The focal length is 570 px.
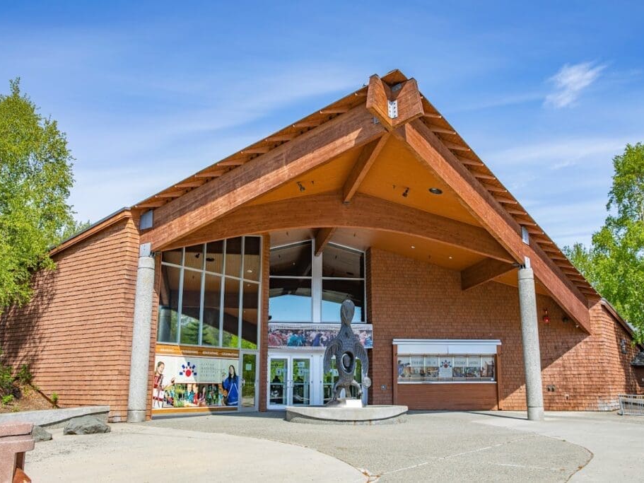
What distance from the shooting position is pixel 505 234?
627 inches

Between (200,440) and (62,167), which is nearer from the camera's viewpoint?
(200,440)

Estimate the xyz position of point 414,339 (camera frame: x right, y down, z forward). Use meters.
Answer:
(3.52, 3.70, 21.67)

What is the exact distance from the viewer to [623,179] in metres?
24.0

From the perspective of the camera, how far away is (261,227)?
15.7 m

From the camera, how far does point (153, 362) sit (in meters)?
14.4

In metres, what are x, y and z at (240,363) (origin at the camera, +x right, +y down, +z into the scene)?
(-2.57, 3.87, 18.19)

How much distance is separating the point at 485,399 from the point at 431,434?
1162 cm

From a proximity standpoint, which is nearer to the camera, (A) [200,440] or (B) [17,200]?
(A) [200,440]

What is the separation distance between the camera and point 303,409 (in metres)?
13.3

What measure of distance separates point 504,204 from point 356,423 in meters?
7.63

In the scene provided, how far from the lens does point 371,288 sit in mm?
21992

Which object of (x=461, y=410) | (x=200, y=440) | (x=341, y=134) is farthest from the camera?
(x=461, y=410)

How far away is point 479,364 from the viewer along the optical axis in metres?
21.9

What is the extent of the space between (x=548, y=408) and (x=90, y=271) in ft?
53.3

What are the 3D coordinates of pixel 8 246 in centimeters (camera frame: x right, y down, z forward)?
(-803, 13, 1489)

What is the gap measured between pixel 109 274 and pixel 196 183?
3070 mm

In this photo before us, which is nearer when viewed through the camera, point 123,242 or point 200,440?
point 200,440

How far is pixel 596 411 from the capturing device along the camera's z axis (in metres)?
19.5

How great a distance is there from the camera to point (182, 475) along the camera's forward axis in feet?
21.1

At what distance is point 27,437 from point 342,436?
673cm

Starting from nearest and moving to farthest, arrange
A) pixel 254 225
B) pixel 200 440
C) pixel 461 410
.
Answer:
pixel 200 440
pixel 254 225
pixel 461 410

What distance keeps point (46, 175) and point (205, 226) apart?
1205 cm
